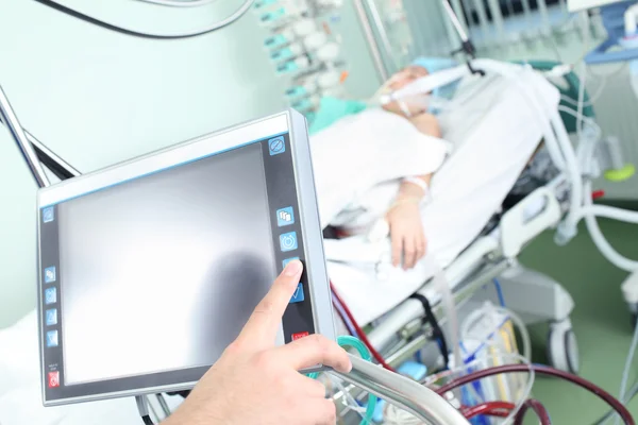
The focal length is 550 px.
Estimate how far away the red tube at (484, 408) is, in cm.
108.3
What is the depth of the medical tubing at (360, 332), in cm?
113.3
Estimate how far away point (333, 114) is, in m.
1.822
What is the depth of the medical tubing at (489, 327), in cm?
150.2
